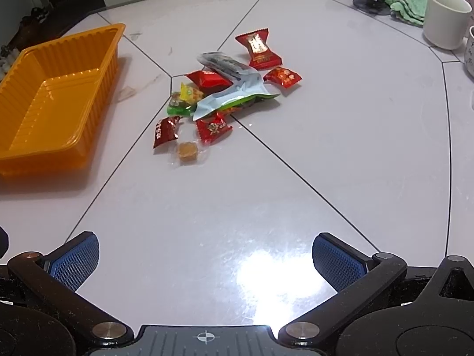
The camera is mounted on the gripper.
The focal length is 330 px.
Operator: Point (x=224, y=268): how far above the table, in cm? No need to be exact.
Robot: Roughly 0cm.
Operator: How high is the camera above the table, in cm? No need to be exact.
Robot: Roughly 29cm.
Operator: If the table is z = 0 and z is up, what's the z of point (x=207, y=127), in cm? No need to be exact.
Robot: Roughly 2cm.
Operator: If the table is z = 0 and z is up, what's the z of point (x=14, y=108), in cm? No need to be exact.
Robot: Roughly 3cm.
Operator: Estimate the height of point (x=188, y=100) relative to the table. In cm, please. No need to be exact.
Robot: Roughly 2cm.
